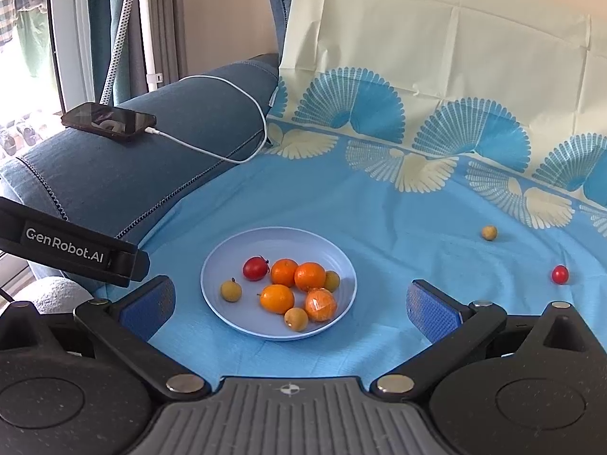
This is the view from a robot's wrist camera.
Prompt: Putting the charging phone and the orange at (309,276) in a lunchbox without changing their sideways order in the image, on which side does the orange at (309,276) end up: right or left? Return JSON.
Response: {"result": "right"}

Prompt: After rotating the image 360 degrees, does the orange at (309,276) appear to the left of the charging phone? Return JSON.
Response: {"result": "no"}

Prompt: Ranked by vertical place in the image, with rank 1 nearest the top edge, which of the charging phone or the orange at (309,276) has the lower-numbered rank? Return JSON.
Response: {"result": "the charging phone"}

